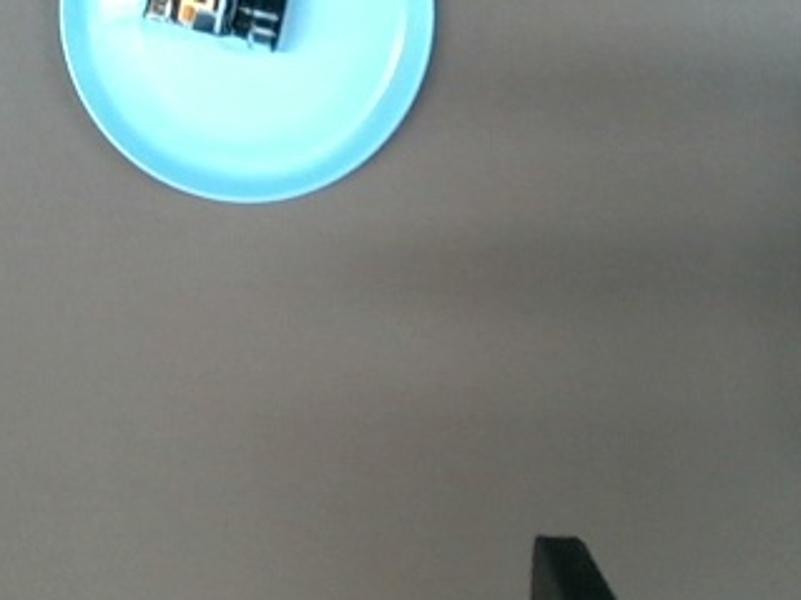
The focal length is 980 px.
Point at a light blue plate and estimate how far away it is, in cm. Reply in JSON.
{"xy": [229, 121], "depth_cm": 50.3}
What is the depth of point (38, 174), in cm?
51.7
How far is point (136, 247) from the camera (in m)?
0.523
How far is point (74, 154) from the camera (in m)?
0.514
